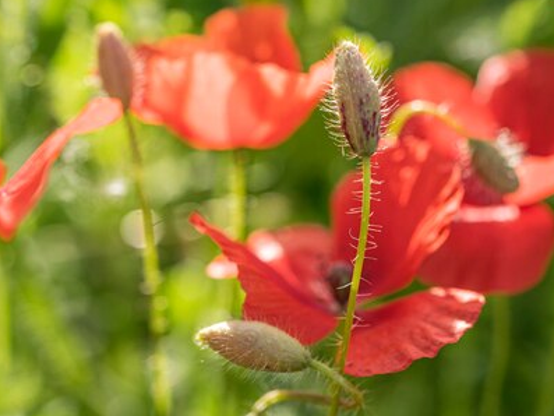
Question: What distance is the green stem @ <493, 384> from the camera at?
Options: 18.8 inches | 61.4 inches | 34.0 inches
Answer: 18.8 inches

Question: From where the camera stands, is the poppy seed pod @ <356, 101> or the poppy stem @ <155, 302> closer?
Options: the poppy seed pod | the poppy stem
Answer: the poppy seed pod

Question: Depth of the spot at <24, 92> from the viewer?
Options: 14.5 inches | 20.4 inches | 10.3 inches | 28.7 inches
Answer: 20.4 inches

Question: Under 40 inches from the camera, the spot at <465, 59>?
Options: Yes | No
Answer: Yes

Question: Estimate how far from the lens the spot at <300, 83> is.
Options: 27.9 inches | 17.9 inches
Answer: 17.9 inches

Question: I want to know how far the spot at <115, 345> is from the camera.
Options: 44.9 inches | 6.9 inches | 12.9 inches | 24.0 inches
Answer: 24.0 inches

